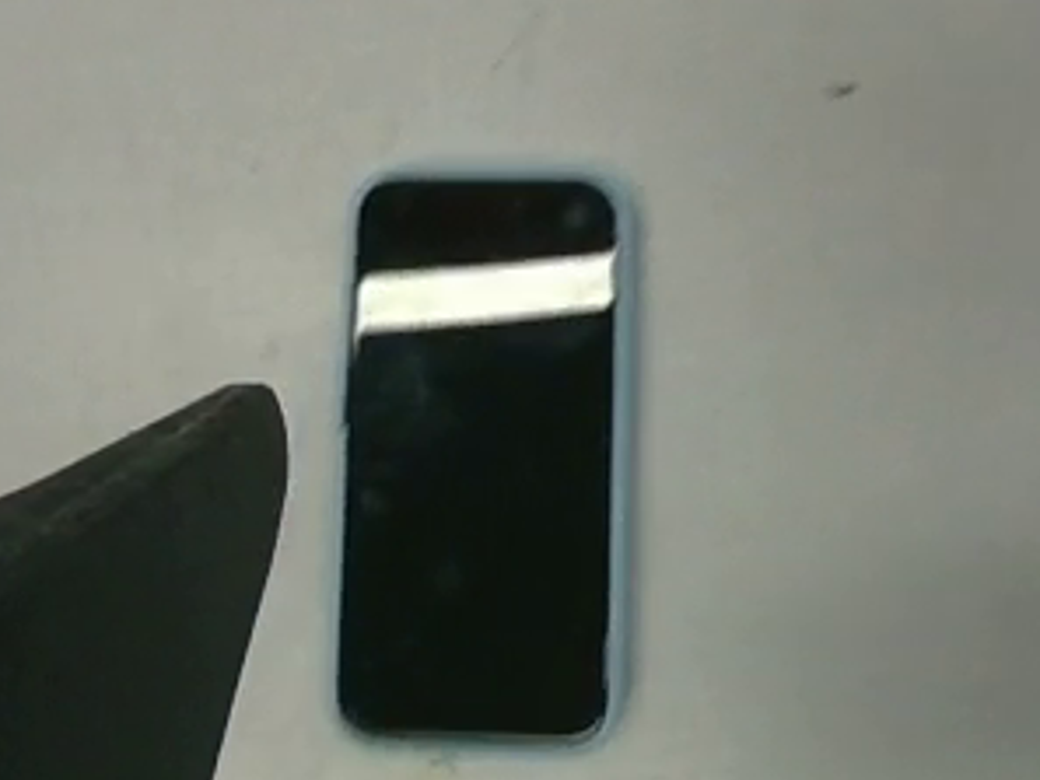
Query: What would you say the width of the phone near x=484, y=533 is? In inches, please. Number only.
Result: 2.8
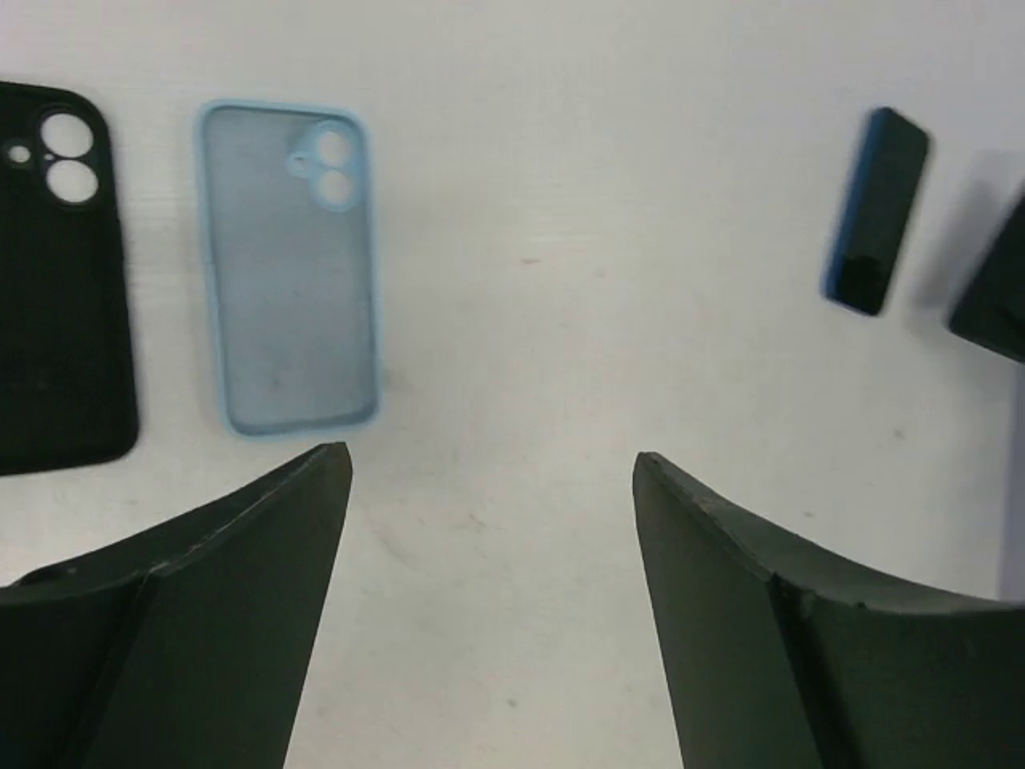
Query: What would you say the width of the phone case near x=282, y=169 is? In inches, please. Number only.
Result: 3.0
